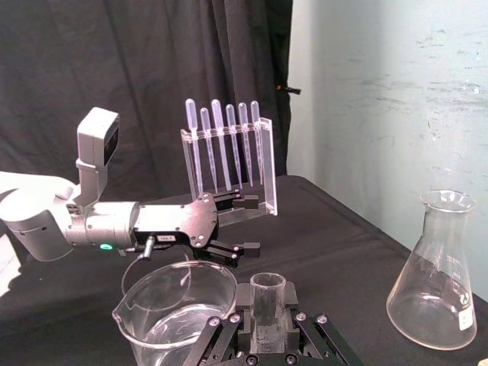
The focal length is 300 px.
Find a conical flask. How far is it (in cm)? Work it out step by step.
Location: (429, 303)
Endpoints: (429, 191), (431, 348)
Apparent size = sqrt((431 - 429)^2 + (348 - 191)^2) = 157 px
Actual size ≈ 16.0 cm
Depth = focal length * actual size / apparent size = 300 * 16.0 / 157 = 30.6 cm
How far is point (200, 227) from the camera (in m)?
0.348
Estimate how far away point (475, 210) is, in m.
0.628
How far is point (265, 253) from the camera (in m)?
0.499
